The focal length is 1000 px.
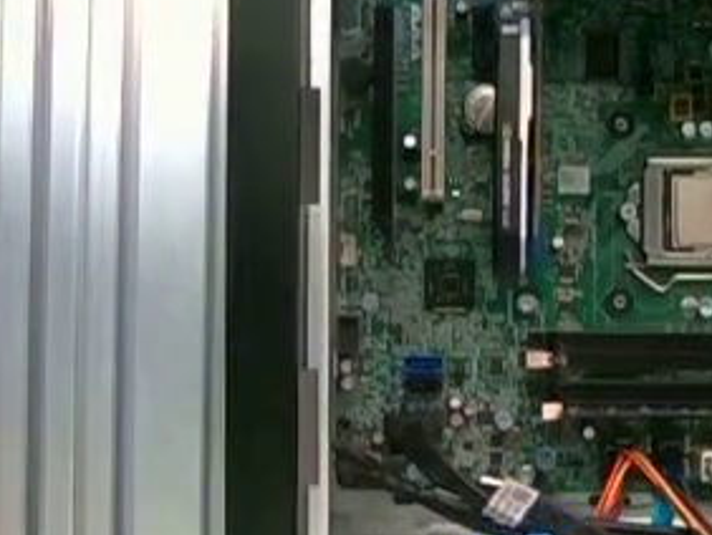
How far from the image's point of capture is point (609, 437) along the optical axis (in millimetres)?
403

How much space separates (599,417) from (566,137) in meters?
0.119

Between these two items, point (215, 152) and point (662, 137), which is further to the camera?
point (215, 152)

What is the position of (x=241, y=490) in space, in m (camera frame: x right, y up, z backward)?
(-0.030, -0.060, -0.267)

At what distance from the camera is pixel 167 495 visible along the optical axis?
451 millimetres

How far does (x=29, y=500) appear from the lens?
1.504 ft

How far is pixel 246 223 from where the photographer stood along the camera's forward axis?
274 mm

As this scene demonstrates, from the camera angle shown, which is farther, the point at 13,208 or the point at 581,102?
the point at 13,208

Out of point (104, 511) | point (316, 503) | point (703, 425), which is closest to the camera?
point (316, 503)

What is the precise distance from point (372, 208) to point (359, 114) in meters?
0.040

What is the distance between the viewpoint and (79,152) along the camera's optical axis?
47.0 cm

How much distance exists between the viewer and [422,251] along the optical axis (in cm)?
42.4

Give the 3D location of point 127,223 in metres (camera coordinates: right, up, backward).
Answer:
(-0.100, 0.018, -0.465)

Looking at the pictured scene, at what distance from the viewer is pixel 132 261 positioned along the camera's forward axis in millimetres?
463

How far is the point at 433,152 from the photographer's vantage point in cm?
41.4

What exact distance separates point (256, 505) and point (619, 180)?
22.8 cm

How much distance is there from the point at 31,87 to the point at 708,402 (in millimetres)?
327

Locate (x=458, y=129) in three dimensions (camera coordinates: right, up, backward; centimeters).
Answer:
(4.4, 5.7, -42.5)

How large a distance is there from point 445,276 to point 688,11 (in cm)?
15.2

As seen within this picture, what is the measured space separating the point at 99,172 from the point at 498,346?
195mm

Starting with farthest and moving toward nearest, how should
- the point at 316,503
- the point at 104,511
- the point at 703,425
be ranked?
the point at 104,511 > the point at 703,425 > the point at 316,503

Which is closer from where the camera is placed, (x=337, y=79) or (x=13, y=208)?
(x=337, y=79)

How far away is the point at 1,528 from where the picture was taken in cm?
45.7
